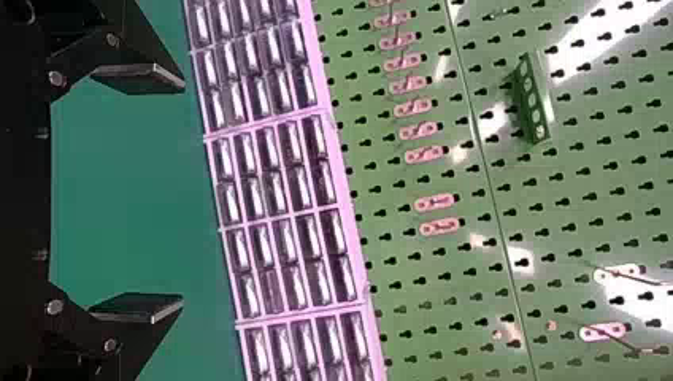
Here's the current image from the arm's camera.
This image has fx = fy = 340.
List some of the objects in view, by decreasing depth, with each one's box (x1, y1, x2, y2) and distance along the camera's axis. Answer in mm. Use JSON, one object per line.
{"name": "pink pegboard hook", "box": [394, 98, 435, 117], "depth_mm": 709}
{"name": "pink pegboard hook", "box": [400, 122, 440, 140], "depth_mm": 704}
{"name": "pink pegboard hook", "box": [405, 146, 444, 165], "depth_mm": 701}
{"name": "pink pegboard hook", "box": [414, 194, 456, 213], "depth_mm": 691}
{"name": "pink pegboard hook", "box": [421, 217, 460, 237], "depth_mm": 686}
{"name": "green metal pegboard", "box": [314, 0, 673, 381], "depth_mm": 674}
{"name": "green metal bracket", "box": [514, 51, 556, 144], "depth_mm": 632}
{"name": "pink storage rack", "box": [184, 0, 386, 381], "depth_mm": 572}

